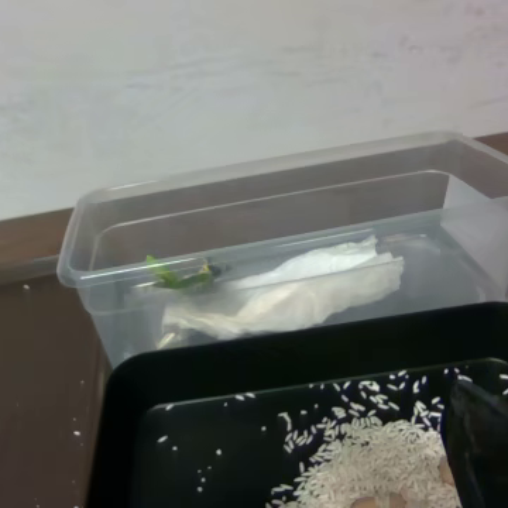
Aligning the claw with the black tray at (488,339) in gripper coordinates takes 18.1 cm to the right and 10.5 cm down.
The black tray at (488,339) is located 27.4 cm from the end effector's fingertips.
